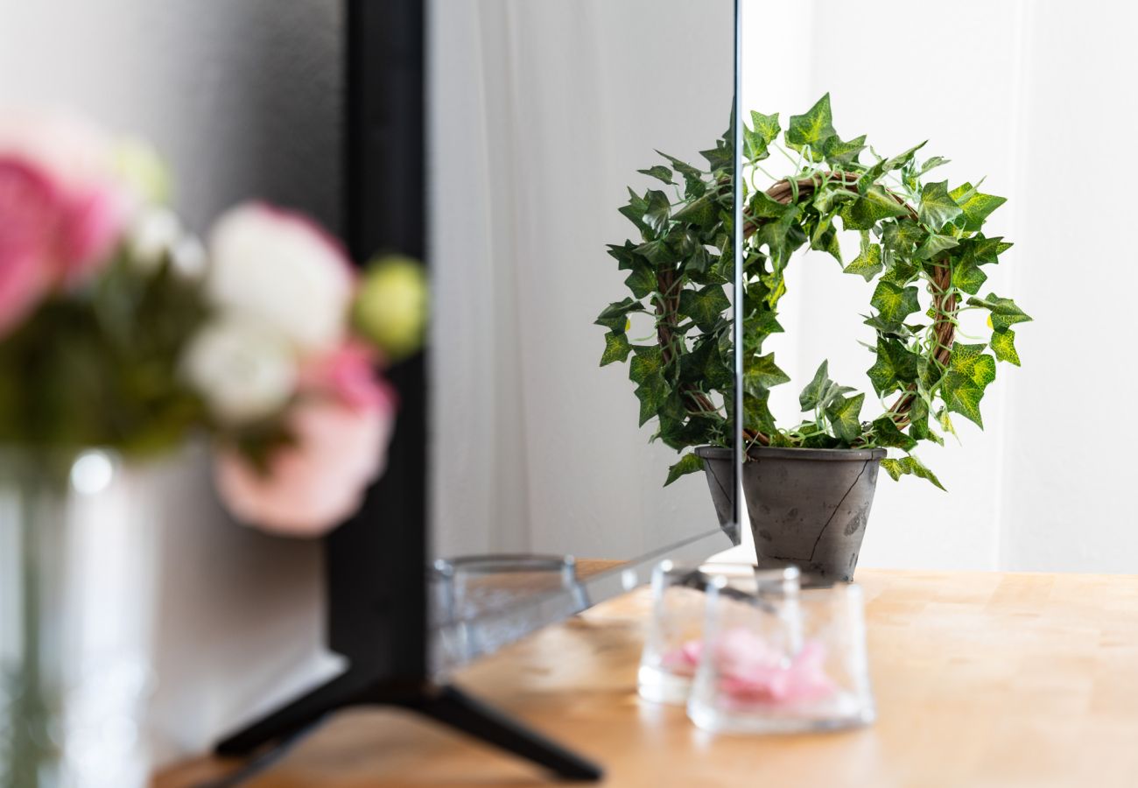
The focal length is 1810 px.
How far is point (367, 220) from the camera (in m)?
0.799
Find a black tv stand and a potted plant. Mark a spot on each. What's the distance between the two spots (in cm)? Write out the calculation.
Black tv stand: pixel (406, 698), depth ≈ 78.9 cm
Potted plant: pixel (903, 326), depth ≈ 133.2 cm
Difference in the image plane ≈ 36.5 cm
Depth difference = 133.2 - 78.9 = 54.3 cm
Total distance = sqrt(difference in the image plane^2 + depth difference^2) = sqrt(36.5^2 + 54.3^2) = 65.4 cm
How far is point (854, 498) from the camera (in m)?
1.266
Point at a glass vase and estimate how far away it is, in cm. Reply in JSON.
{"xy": [781, 656], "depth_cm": 87.1}
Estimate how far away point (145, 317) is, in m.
0.683
